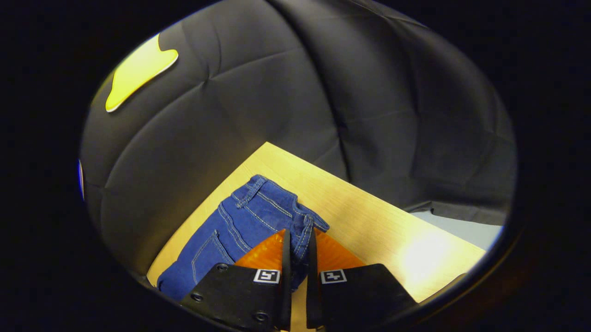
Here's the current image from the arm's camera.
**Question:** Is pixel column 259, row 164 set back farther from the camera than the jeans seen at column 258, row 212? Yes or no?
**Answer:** Yes.

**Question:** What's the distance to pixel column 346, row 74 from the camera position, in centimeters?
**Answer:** 27.7 cm.

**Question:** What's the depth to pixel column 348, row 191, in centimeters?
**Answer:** 18.6 cm.

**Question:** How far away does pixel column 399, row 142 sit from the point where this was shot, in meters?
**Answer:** 0.355 m.

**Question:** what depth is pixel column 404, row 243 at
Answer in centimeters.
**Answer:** 10.6 cm.

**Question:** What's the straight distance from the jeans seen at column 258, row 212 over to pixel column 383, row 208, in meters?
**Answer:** 0.161 m.

